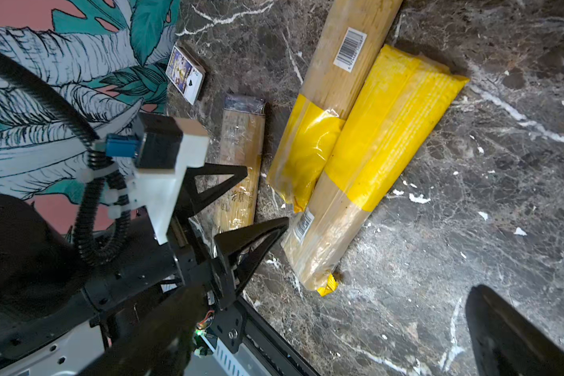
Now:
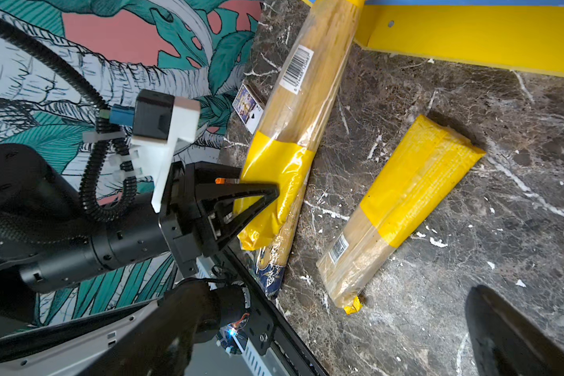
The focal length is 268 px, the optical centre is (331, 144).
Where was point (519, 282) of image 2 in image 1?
[519, 231]
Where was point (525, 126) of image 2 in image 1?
[514, 38]
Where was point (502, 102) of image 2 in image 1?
[484, 13]
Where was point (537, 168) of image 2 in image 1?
[533, 89]
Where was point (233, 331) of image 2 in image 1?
[200, 331]
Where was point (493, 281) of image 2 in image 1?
[487, 234]
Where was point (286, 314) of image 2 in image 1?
[256, 304]
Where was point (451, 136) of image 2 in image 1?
[426, 65]
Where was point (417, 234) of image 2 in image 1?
[393, 192]
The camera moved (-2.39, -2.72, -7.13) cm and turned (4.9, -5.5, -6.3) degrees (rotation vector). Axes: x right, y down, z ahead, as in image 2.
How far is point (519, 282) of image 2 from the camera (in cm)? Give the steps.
Match in image 1: (519, 231)
Lens distortion: small, but non-square pixels can throw off triangulation
Estimated depth ≈ 27.3 cm
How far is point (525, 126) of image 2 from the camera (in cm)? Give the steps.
Match in image 1: (514, 38)
Lens distortion: small, but non-square pixels can throw off triangulation
Estimated depth ≈ 28.8 cm
